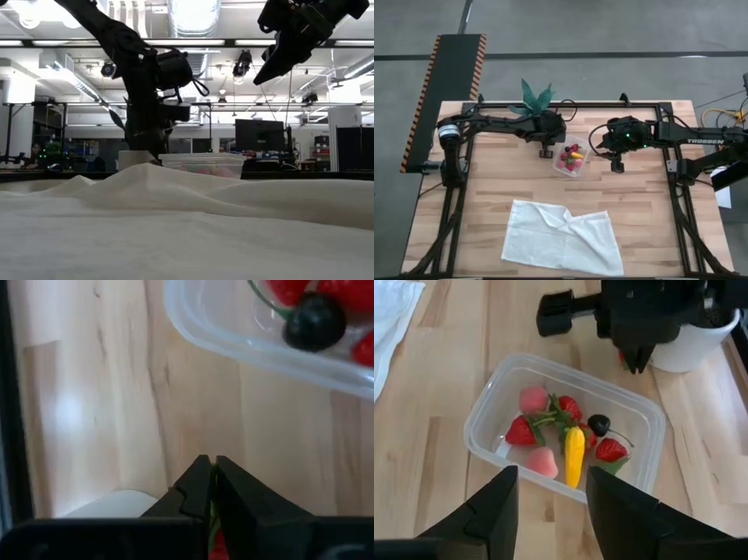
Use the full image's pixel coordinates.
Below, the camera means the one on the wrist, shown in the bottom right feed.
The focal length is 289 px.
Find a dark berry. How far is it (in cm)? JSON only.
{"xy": [599, 424], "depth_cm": 30.6}
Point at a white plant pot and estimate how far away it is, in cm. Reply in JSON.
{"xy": [693, 350], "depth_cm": 34.9}
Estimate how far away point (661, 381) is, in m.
0.367
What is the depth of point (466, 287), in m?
0.406
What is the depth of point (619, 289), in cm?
22.1
